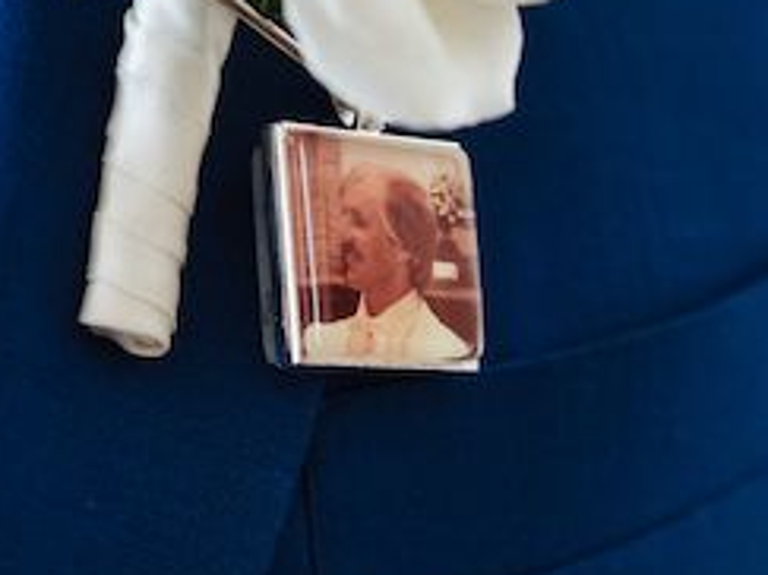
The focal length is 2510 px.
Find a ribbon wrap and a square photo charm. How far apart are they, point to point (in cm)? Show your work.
Ribbon wrap: pixel (153, 159), depth ≈ 27.8 cm
Square photo charm: pixel (368, 251), depth ≈ 28.5 cm
Gap in the image plane ≈ 2.6 cm
Depth gap = 28.5 - 27.8 = 0.7 cm
Total distance = √(gap in the image plane² + depth gap²) = √(2.6² + 0.7²) = 2.7 cm
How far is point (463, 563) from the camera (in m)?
0.316
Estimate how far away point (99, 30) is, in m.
0.296
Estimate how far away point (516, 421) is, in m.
0.322
